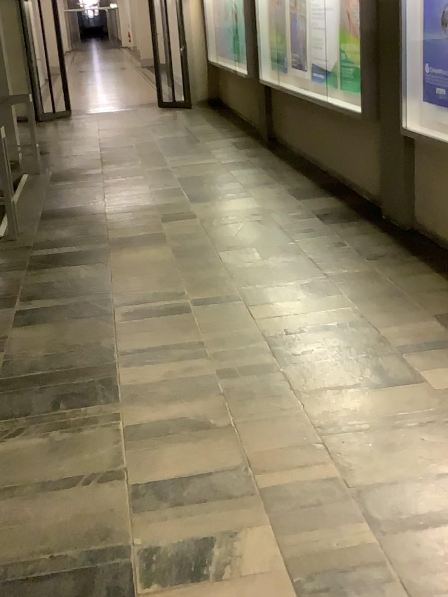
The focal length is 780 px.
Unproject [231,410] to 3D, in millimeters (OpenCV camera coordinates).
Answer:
(32, 471, 3343)

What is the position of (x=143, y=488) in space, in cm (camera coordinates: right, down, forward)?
(-29, 68, 286)

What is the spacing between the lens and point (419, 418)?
10.4 ft

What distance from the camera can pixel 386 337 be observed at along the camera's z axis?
393cm

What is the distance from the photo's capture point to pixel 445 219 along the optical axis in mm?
4992

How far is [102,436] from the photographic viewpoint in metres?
3.21

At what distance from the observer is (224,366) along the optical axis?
3742 mm

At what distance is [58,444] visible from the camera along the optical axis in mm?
3178

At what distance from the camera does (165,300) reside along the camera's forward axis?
4578 mm

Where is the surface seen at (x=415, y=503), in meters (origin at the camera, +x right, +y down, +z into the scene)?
(0.63, 0.67, 2.66)

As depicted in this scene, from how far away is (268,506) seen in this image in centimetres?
270

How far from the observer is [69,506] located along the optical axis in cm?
278
